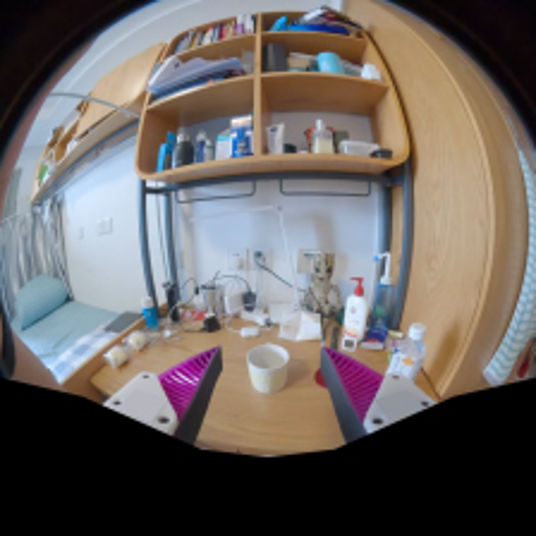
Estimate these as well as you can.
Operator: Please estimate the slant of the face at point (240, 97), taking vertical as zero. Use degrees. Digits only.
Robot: 89
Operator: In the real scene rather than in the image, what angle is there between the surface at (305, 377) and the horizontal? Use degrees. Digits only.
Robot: 0
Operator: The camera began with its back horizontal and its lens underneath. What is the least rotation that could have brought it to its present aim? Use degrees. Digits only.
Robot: 75
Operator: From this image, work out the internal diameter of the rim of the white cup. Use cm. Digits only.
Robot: 8
